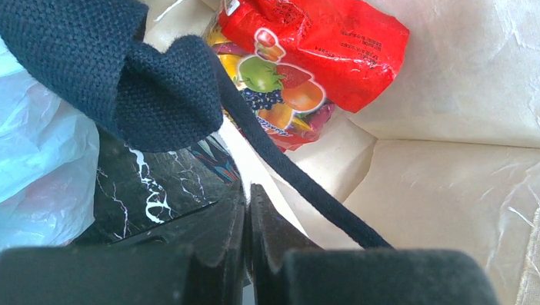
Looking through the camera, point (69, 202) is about 8.6 inches away.
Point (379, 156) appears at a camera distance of 16.1 inches.
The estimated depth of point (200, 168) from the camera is 14.4 inches.
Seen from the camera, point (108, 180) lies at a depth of 13.3 inches.
